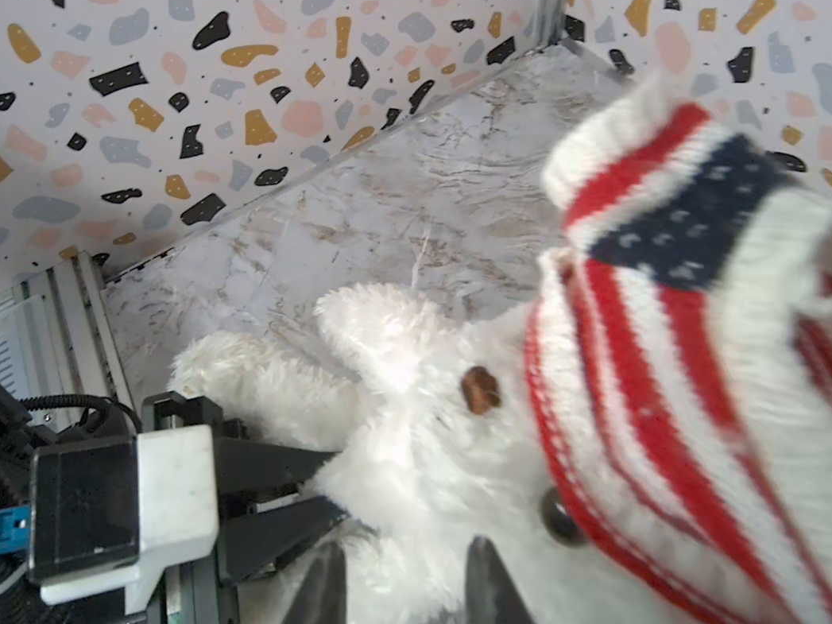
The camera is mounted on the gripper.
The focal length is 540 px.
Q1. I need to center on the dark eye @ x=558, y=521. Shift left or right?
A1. The answer is right.

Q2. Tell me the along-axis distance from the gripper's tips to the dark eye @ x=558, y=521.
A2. The dark eye @ x=558, y=521 is 3.6 cm ahead.

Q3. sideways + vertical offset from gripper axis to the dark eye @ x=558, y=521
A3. You'd move 4.2 cm to the right and 3.4 cm down.

